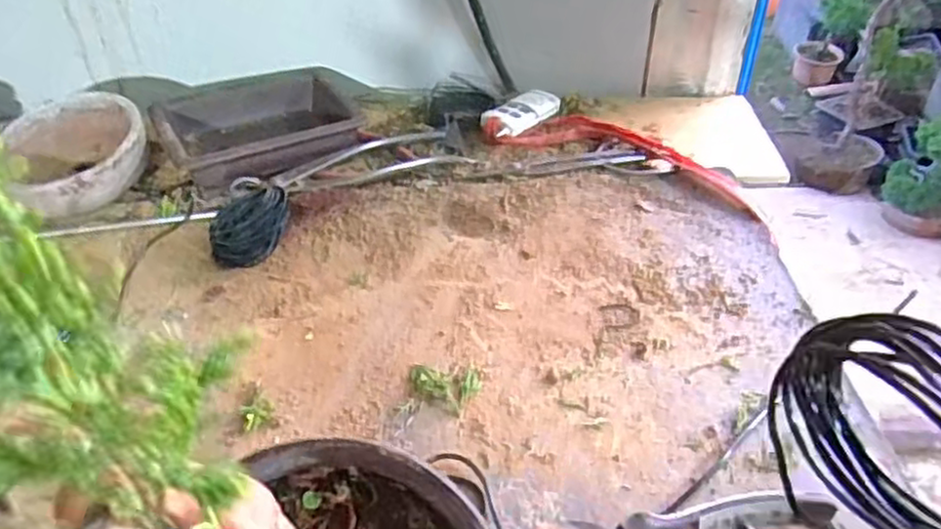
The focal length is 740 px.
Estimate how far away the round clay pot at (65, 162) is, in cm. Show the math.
Edges: (0, 136), (146, 136)
Physical size ≈ 12.7 cm
Size in the image = 146 − 0 = 146 px
Depth = focal length × physical size / size in the image = 740 × 12.7 / 146 = 64.4 cm
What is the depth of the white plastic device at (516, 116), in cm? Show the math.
Edges: (483, 128), (552, 93)
Physical size ≈ 7.6 cm
Size in the image = √((552 − 483)² + (128 − 93)²) = 77 px
Depth = focal length × physical size / size in the image = 740 × 7.6 / 77 = 73.0 cm
